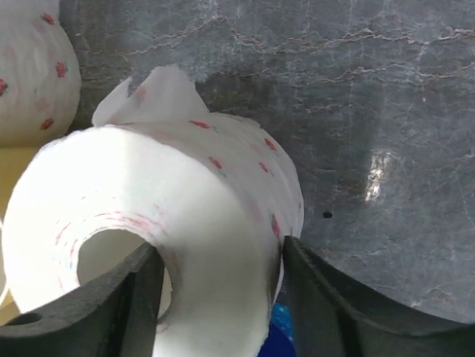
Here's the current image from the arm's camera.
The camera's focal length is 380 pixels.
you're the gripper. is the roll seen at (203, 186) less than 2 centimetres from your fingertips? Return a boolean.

False

